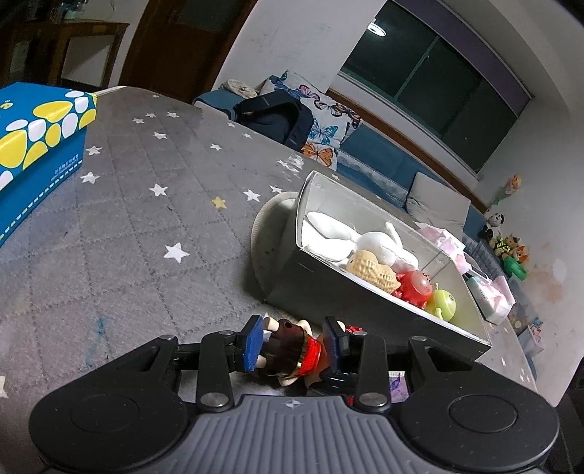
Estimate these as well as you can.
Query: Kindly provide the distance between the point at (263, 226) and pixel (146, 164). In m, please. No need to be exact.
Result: 0.18
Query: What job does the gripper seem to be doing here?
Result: It seems to be picking up toys from the floor to put them away in a bin.
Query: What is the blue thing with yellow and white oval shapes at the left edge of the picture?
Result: A blue patterned box
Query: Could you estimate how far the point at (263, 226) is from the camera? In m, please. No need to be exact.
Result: 0.33
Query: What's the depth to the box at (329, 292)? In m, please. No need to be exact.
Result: 0.22
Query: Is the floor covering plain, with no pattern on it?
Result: No, it has a pattern of stars on it.
